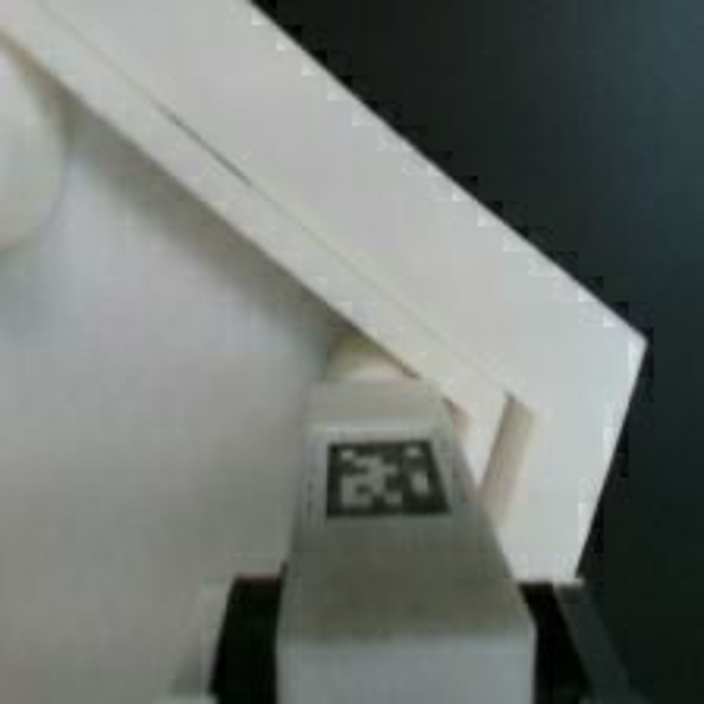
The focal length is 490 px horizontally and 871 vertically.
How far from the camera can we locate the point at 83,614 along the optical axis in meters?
0.158

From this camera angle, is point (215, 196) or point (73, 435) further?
point (73, 435)

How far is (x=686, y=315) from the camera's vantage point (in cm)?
14.3

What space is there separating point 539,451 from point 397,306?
40mm

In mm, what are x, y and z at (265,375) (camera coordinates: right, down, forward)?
(-27, 5, 146)

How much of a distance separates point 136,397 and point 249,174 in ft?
0.202

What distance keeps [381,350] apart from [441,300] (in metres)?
0.017

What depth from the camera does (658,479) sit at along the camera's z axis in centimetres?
15.0

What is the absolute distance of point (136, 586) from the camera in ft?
0.512

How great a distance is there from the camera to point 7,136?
0.388 ft

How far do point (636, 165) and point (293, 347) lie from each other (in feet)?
0.330

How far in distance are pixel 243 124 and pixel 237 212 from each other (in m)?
0.011

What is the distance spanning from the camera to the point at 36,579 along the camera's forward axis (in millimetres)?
157

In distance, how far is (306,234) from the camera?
11.6cm

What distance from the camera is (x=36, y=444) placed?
0.151 m

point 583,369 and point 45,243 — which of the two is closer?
point 583,369

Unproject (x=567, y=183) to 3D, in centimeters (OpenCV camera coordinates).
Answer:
(5.9, -2.6, 14.0)

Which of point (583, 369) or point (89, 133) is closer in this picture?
point (583, 369)

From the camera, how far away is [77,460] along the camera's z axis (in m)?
0.151

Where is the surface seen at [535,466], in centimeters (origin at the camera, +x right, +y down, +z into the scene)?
(4.4, 1.7, 12.1)

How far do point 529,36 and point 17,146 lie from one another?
13.2cm
